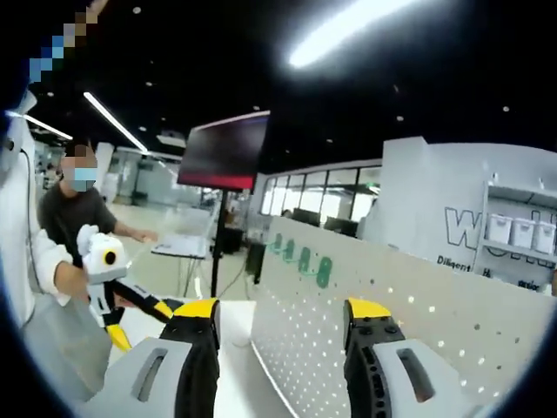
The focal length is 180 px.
Input: Tell me how far into the scene the surface at (344, 236) sits, measured from the camera.
Output: 0.22 m.
Input: Tell me how far into the scene the surface at (341, 237) sits, measured from the camera.
Output: 0.22 m.
Input: Tell me how far into the scene the surface at (285, 251) sits, measured from the camera.
Output: 0.34 m.
